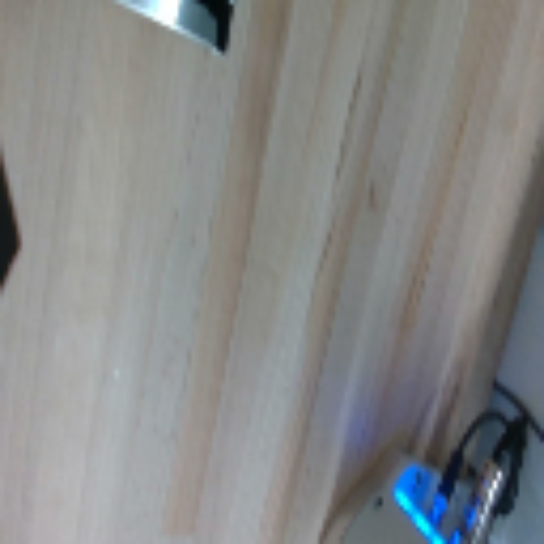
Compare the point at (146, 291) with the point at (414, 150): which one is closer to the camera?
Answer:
The point at (146, 291).
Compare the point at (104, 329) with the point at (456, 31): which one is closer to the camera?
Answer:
The point at (104, 329).
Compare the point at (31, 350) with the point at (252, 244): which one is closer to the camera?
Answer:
The point at (31, 350).
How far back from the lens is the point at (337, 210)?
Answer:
17.1 in.
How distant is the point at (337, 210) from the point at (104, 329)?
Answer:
7.7 in.
